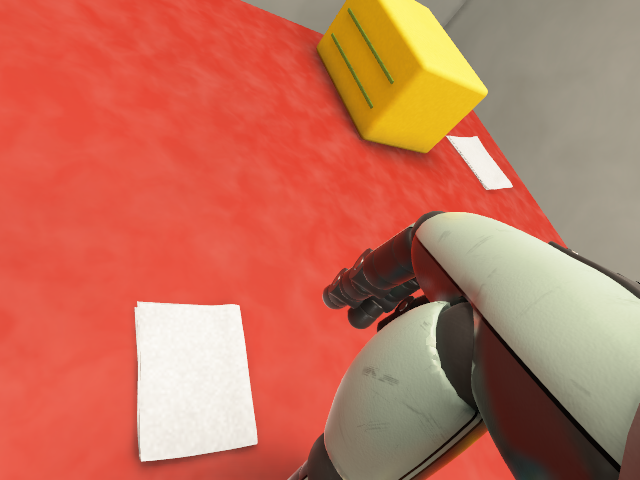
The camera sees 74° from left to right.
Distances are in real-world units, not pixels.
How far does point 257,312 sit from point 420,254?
316 millimetres

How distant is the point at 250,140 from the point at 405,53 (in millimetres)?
279

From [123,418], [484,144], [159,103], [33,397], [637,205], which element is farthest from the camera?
[637,205]

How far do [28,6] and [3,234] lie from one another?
0.302 metres

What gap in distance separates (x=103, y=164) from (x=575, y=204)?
2442mm

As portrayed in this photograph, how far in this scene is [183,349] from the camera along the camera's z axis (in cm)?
35.1

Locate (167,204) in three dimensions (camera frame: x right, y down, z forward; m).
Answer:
(-0.152, -0.035, 0.426)

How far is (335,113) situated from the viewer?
72.4cm

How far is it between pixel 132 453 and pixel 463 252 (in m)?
0.290

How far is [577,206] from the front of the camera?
227.3 cm

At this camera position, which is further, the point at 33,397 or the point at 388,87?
the point at 388,87

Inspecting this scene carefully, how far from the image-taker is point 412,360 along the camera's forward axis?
0.086 meters

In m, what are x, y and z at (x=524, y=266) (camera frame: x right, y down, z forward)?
(0.040, 0.005, 0.083)

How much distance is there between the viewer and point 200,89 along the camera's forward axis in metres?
0.558

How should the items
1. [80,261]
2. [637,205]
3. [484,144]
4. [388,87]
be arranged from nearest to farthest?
[80,261]
[388,87]
[484,144]
[637,205]

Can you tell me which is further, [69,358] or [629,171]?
[629,171]

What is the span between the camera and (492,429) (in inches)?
2.78

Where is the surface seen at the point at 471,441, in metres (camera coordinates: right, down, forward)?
(0.031, 0.041, 0.087)

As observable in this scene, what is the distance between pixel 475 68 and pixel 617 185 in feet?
3.729

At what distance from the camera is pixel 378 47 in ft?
2.251

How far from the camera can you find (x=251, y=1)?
2.312 m

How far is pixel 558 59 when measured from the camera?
92.78 inches
